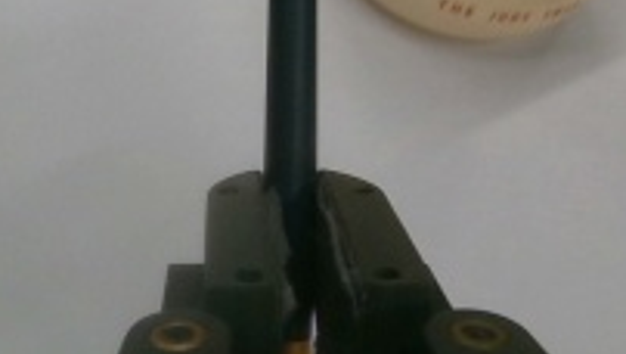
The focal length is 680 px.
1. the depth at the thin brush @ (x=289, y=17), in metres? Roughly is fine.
0.09 metres
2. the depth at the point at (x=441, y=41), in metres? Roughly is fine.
0.25 metres
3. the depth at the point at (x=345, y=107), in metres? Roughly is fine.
0.22 metres
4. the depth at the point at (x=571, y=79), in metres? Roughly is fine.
0.25 metres
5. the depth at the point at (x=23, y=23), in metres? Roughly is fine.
0.21 metres
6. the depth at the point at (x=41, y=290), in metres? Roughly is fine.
0.17 metres
